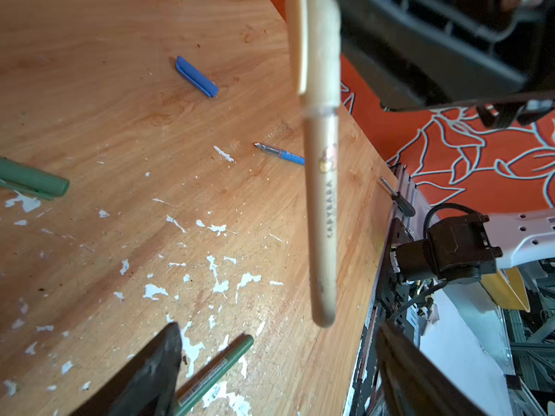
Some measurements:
> Find the depth of the blue cap at (196, 76). I need it in m.
About 0.289 meters
> what is distance of the beige pen at (319, 216) to the camera
I need it in m.
About 0.079 meters
> the depth at the blue pen at (281, 153)? I need it in m.
About 0.342 meters
> Determine whether point (220, 259) is positioned farther from the camera than the green pen at (214, 373).
Yes
> How far is point (417, 104) from me, looking through this camera? I need it in m.
About 0.102 meters
> hey which is further back, point (292, 223) or point (125, 216)
Point (292, 223)
> How far from the camera would you say point (426, 313) is? I need it in m.
About 0.449 meters
> how far is it the blue pen at (281, 153) to the green pen at (214, 373)
I need it in m.
About 0.255 meters
